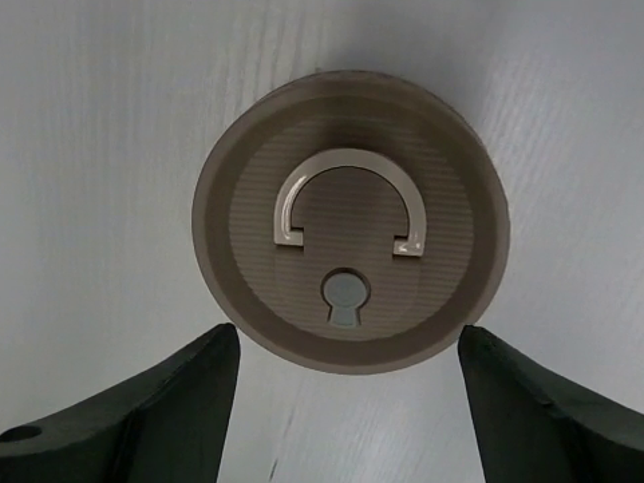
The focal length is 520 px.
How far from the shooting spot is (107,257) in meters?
0.225

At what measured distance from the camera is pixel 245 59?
0.186 metres

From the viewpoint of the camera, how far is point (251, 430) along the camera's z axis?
254 mm

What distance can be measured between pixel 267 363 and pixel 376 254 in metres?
0.082

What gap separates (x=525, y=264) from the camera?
0.201 meters

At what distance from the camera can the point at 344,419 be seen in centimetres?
24.4

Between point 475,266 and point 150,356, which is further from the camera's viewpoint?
point 150,356

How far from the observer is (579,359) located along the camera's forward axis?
8.43 inches

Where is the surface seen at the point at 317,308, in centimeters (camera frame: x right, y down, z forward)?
(-0.1, 2.6, 20.3)

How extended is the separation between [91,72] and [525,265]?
0.177 m

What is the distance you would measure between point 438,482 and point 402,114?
18.5 centimetres

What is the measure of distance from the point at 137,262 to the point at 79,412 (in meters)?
0.144

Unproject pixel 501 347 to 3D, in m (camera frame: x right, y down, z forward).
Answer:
(0.043, 0.025, 0.121)

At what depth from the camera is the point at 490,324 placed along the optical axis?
0.213 meters

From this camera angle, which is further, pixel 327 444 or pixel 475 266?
pixel 327 444

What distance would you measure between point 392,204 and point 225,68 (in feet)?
0.246

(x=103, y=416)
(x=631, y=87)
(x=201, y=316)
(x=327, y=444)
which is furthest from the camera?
(x=327, y=444)

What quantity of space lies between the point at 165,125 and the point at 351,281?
0.090m

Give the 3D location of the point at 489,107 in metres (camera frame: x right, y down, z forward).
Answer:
(0.058, -0.046, 0.180)

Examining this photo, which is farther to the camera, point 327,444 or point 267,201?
point 327,444

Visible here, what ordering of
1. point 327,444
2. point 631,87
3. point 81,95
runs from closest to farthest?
1. point 631,87
2. point 81,95
3. point 327,444

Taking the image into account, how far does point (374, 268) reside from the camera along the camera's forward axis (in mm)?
193

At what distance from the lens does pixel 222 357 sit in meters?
0.133
